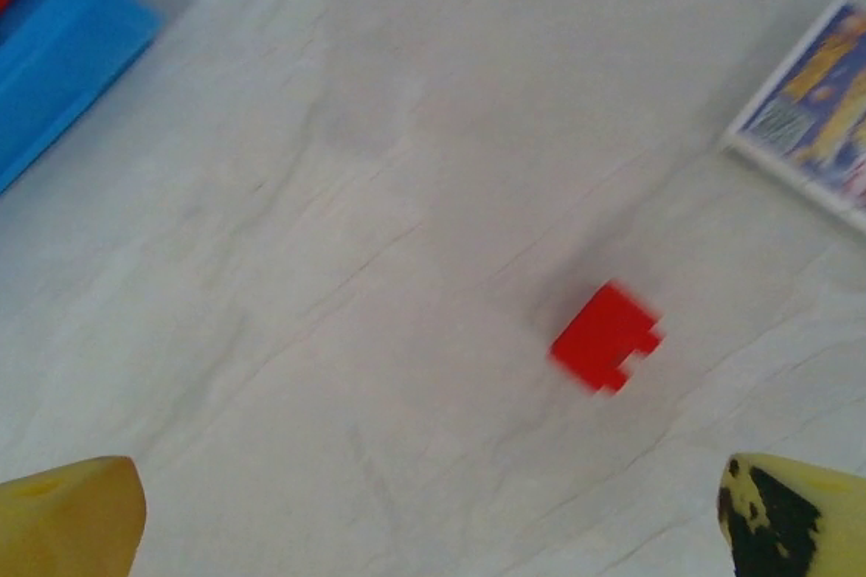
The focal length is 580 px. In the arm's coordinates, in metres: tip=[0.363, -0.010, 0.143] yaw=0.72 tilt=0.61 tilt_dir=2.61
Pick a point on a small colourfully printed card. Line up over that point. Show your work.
Small colourfully printed card: pixel (826, 133)
Where the gripper would land: (504, 400)
Offset right in the picture ≈ 0.108 m
Offset up in the picture ≈ 0.087 m
Picture right, in the arm's axes = (cos(yaw), sin(yaw)) = (cos(0.72), sin(0.72)) = (0.752, 0.659)
Picture up, in the arm's axes = (-sin(yaw), cos(yaw)) = (-0.659, 0.752)
Move = offset right · picture right + offset up · picture up = 0.108 · (0.752, 0.659) + 0.087 · (-0.659, 0.752) = (0.024, 0.137) m
New position = tip + move = (0.363, -0.010) + (0.024, 0.137) = (0.387, 0.127) m
Length of the move = √(0.024² + 0.137²) = 0.139 m
Lined up before the move (within 0.02 m)? 0.139 ≥ 0.02, so no
